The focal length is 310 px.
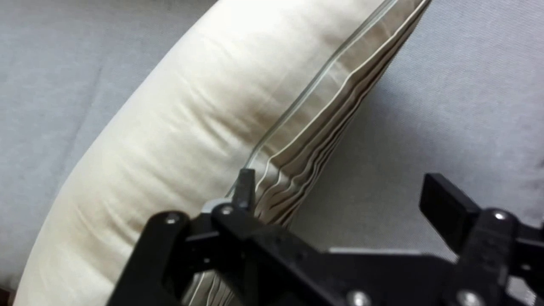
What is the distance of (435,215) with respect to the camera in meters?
0.146

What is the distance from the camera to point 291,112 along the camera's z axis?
0.191m

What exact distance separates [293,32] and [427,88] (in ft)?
0.598

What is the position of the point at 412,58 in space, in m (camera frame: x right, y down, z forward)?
(0.136, -0.093, 0.308)

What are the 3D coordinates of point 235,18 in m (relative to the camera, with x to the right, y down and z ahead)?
(-0.024, -0.083, 0.192)

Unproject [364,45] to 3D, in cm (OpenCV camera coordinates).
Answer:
(5.3, -6.4, 18.5)

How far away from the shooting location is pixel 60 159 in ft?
1.508

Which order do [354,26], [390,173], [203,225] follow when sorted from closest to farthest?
[203,225]
[354,26]
[390,173]

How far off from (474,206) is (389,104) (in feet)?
0.649

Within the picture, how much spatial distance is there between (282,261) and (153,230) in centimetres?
4.5

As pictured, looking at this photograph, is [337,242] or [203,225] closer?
[203,225]

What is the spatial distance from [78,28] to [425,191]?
544 mm

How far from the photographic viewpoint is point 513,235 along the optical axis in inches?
3.94

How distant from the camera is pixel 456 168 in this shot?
0.952 ft

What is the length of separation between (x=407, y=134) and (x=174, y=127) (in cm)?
22.0

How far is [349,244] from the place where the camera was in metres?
0.308

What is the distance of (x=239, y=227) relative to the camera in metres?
0.104

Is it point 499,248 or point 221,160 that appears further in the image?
point 221,160

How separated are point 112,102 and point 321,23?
1.267 ft

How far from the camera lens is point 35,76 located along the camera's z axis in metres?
0.483

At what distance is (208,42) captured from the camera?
0.194 m

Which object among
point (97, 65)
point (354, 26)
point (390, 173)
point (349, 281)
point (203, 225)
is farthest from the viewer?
point (97, 65)

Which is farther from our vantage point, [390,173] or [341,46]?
[390,173]
